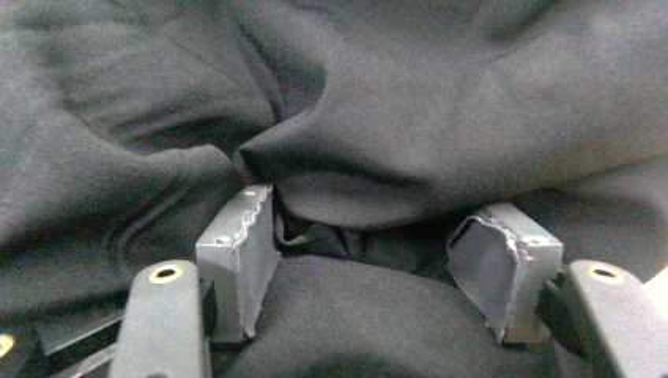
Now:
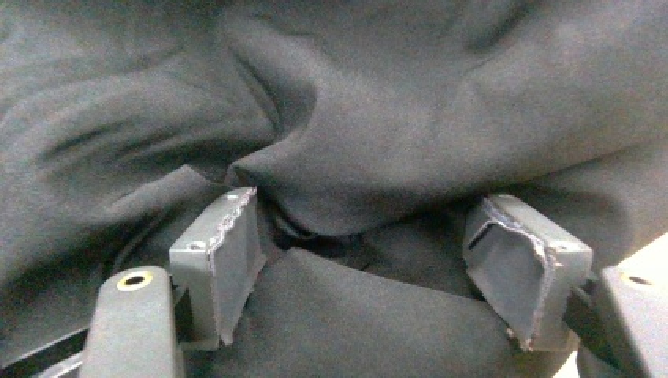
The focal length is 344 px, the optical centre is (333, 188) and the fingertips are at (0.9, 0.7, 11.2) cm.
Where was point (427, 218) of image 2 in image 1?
[438, 225]
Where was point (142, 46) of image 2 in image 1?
[140, 6]
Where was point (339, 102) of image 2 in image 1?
[351, 87]
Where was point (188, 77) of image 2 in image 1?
[189, 48]
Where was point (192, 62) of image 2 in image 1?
[194, 30]
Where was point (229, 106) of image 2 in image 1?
[231, 83]
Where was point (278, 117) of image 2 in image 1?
[281, 99]
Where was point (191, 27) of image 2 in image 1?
out of view
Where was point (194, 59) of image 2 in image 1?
[195, 26]
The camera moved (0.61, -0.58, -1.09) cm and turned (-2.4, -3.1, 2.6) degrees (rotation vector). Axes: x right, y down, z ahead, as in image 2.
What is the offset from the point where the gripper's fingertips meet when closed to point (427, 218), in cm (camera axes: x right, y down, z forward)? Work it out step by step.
In image 1: (438, 225)
Lens distortion: small
With the camera's turn undone = (438, 225) rotated by (2.4, 3.1, -2.6) degrees = (460, 206)
Shift in x = 460 − 427 = 33 px
Pixels from centre = 460 − 333 = 127 px
Depth = (focal length × move right − pixels from centre × move ahead) / shift = (344 × 0.61 − 127 × (-1.09)) / 33 = (209.84 − (-138.43)) / 33 = 348.27 / 33 = 10.6 cm
Right of the camera = (x − centre x) × depth / focal length = (427 − 333) × 10.6 / 344 = 2.9 cm
Down from the camera = (y − centre y) × depth / focal length = (218 − 188) × 10.6 / 344 = 0.9 cm
Offset = (right, down, depth) − fingertips = (2.9, 0.9, 10.6) − (0.9, 0.7, 11.2) = (2.0, 0.2, -0.6) cm
Would the fingertips close on that exact spot? maybe
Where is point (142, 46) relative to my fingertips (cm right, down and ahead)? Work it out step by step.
In image 1: (140, 6)
Lens distortion: small
With the camera's turn undone = (140, 6) rotated by (2.4, 3.1, -2.6) degrees = (152, 1)
Shift in y = 1 − 46 = -45 px
Pixels from centre = 1 − 188 = -187 px
Depth = (focal length × move down − pixels from centre × move ahead) / shift = (344 × (-0.58) − (-187) × (-1.09)) / (-45) = (-199.52 − 203.83) / (-45) = -403.35 / (-45) = 9.0 cm
Right of the camera = (x − centre x) × depth / focal length = (142 − 333) × 9.0 / 344 = -5.0 cm
Down from the camera = (y − centre y) × depth / focal length = (46 − 188) × 9.0 / 344 = -3.7 cm
Offset = (right, down, depth) − fingertips = (-5.0, -3.7, 9.0) − (0.9, 0.7, 11.2) = (-5.9, -4.4, -2.2) cm
Would the fingertips close on that exact spot? no
